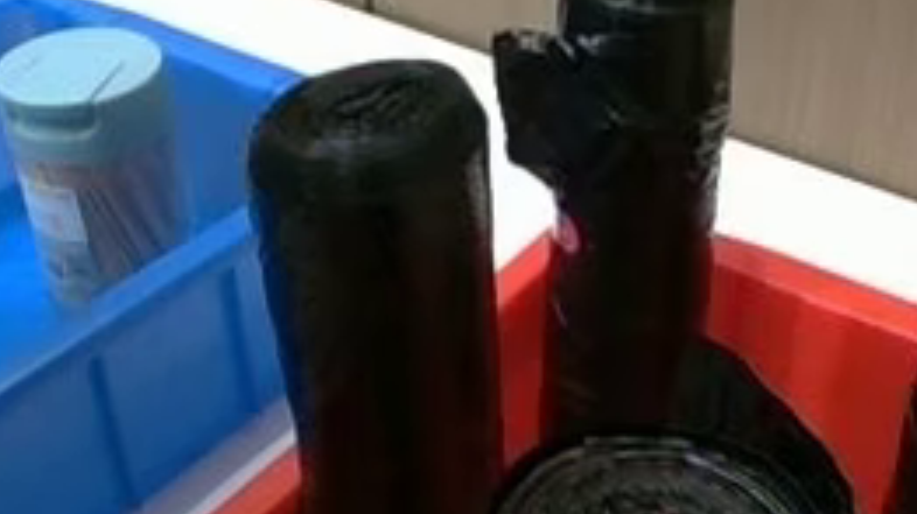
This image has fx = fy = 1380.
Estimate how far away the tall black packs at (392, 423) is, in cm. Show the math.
Real size ≈ 3.9 cm
Endpoints: (294, 428), (503, 418)
Apparent size = √((503 − 294)² + (428 − 418)²) = 209 px
Depth = focal length × real size ÷ apparent size = 1380 × 3.9 ÷ 209 = 25.8 cm
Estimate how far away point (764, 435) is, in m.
0.172
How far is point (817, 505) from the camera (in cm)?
16.3
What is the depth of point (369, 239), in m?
0.228
